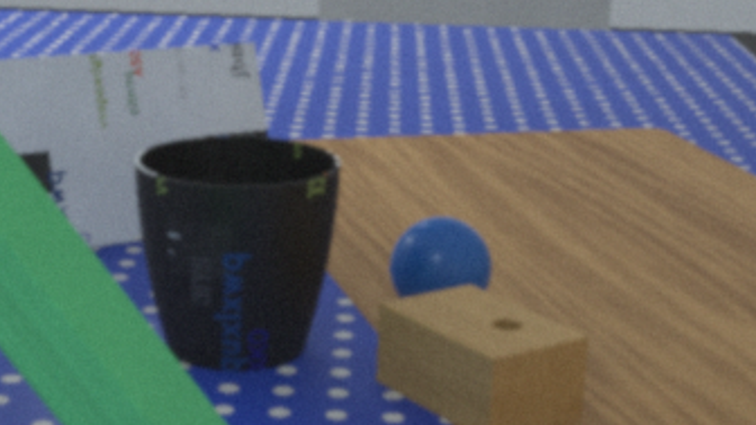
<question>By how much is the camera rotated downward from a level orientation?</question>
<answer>16 degrees</answer>
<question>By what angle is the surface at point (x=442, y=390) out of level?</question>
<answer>90 degrees</answer>
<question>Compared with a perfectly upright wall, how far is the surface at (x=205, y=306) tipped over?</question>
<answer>11 degrees</answer>
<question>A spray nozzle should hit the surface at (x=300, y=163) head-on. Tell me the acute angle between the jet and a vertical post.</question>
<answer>88 degrees</answer>
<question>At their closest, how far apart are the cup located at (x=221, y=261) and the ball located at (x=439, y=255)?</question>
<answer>0.037 meters</answer>
